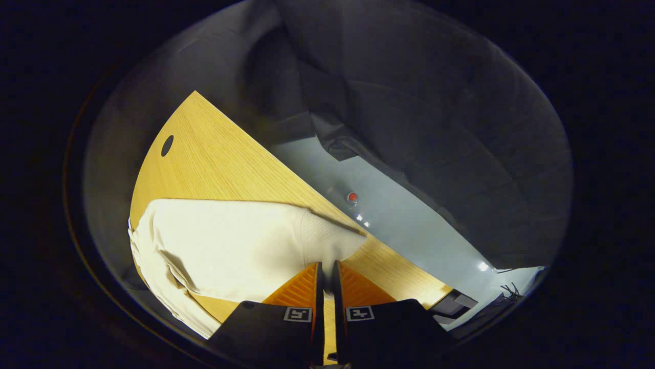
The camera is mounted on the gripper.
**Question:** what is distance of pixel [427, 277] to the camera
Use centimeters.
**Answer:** About 12.6cm.

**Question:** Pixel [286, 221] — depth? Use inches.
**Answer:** About 6.2in.

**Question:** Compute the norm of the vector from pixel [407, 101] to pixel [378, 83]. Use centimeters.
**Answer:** About 9.7cm.

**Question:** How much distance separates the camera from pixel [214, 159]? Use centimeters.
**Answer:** About 18.3cm.

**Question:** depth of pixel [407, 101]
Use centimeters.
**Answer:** About 35.7cm.

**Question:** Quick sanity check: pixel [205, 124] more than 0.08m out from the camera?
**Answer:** Yes.

